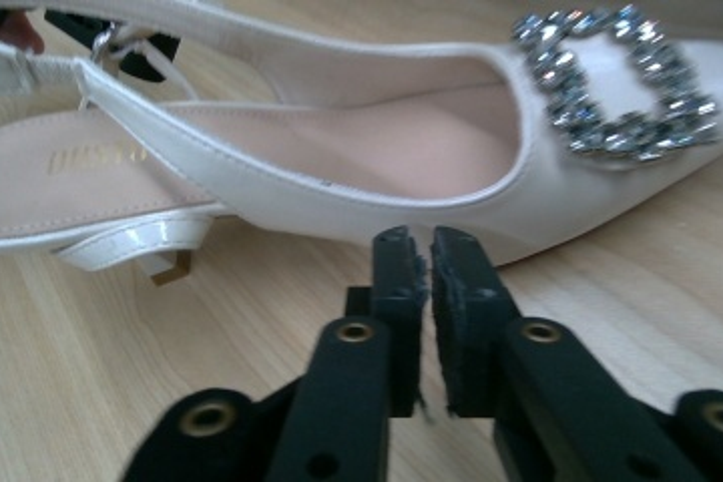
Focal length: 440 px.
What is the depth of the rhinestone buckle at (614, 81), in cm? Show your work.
Real span: about 3.6 cm
Edges: (549, 112), (678, 52)
Span in pixels = sqrt((678 - 549)^2 + (112 - 52)^2) = 142 px
Depth = focal length * real span / span in pixels = 440 * 3.6 / 142 = 11.2 cm
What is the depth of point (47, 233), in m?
0.124
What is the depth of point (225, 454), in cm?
5.0
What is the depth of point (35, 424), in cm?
16.1
